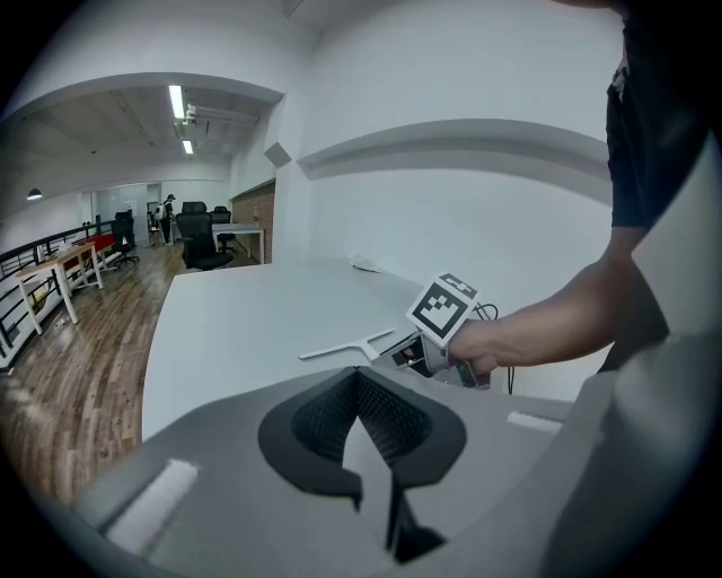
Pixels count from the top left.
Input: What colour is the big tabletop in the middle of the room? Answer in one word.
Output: White
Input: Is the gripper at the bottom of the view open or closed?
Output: The gripper's fingertips are touching, so it looks closed.
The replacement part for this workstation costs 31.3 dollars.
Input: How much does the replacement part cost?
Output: 31.3 dollars
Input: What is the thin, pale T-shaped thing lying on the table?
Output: It looks like a squeegee.
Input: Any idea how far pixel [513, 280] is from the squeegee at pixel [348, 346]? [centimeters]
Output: Around 71 centimetres
